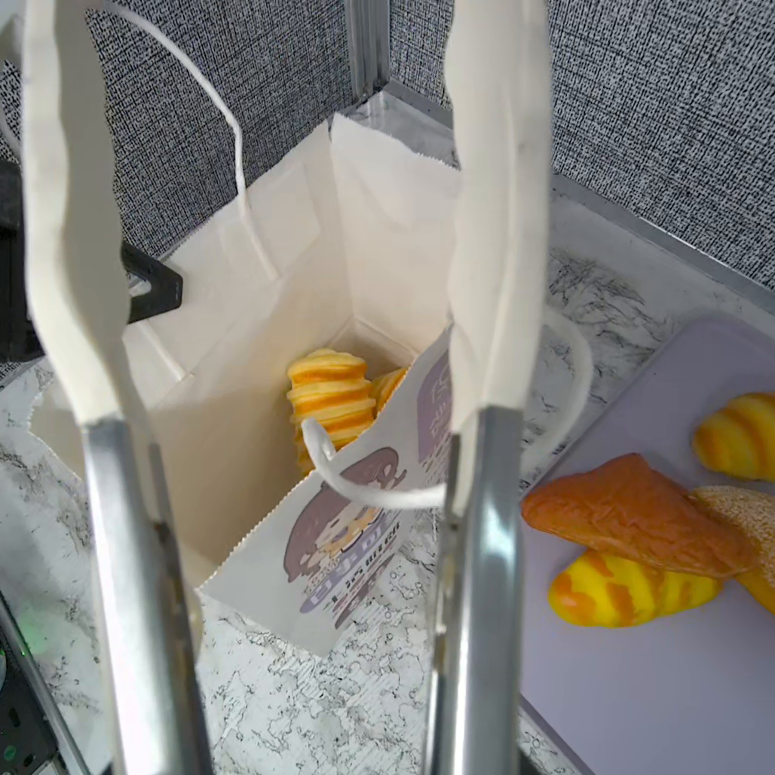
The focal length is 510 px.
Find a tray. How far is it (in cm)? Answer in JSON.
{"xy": [738, 727], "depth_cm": 35.6}
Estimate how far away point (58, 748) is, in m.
0.419
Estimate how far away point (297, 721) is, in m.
0.401
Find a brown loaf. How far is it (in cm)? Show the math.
Location: (623, 510)
Opposite edges: (631, 559), (655, 471)
Span in the image = sqrt((655 - 631)^2 + (559 - 471)^2) = 91 px
Actual span ≈ 6.4 cm
Depth = focal length * actual span / span in the image = 510 * 6.4 / 91 = 35.9 cm
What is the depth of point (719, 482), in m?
0.423
